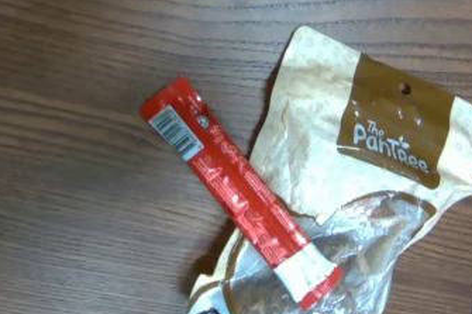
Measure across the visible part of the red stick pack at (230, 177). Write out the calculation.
Physical size ≈ 15.8 cm
Opposite edges: (159, 91), (328, 296)
Size in the image = √((328 - 159)² + (296 - 91)²) = 266 px
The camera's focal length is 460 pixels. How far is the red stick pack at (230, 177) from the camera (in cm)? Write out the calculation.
Depth = focal length × physical size / size in the image = 460 × 15.8 / 266 = 27.3 cm
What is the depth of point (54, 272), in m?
0.28
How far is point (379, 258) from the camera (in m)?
0.28
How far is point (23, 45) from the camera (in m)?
0.25
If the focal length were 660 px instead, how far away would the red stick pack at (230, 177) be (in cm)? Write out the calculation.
Depth = focal length × physical size / size in the image = 660 × 15.8 / 266 = 39.2 cm
